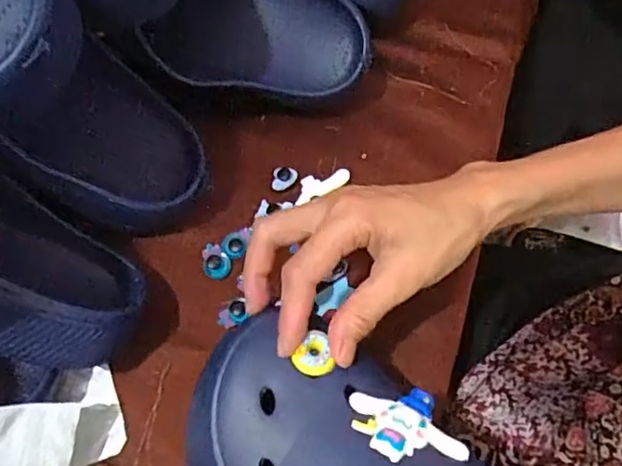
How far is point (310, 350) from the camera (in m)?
0.299
